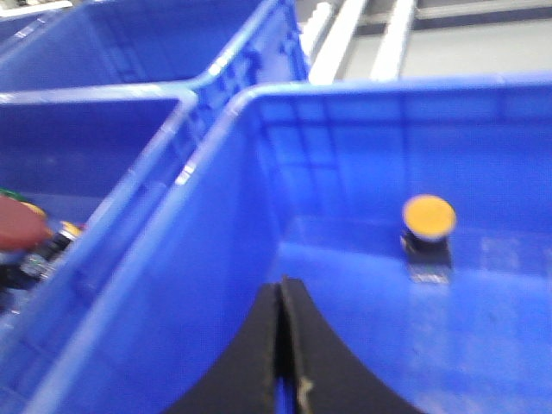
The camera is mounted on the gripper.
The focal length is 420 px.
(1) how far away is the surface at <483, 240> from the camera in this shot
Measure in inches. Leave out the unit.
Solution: 15.0
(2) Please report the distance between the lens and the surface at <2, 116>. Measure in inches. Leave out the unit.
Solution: 20.0
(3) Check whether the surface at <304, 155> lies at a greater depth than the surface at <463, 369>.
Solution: Yes
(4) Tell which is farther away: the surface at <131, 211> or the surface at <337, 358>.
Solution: surface at <131, 211>
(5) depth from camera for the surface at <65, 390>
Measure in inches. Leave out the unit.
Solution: 8.4
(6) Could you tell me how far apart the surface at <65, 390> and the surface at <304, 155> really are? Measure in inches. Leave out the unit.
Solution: 10.3
